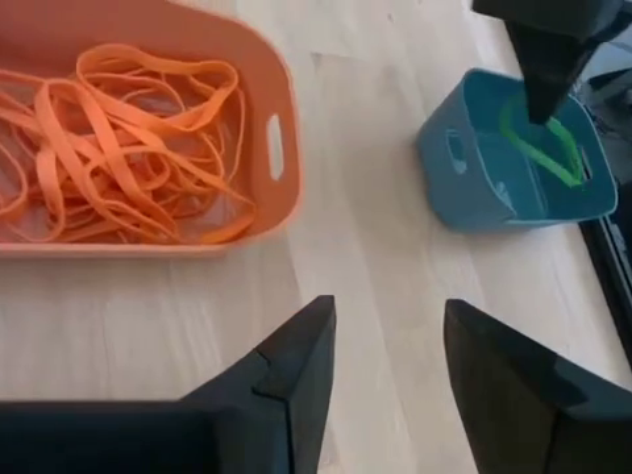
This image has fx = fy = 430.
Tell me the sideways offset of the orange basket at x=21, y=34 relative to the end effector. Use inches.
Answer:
Left by 5.6 in
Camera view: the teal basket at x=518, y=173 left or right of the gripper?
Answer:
Right
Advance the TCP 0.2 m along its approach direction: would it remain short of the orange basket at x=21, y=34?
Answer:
No
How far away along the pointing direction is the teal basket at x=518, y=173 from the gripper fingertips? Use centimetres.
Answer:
27.0 cm
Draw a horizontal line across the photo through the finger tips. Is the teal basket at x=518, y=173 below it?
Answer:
No
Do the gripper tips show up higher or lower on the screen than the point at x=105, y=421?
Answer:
Higher
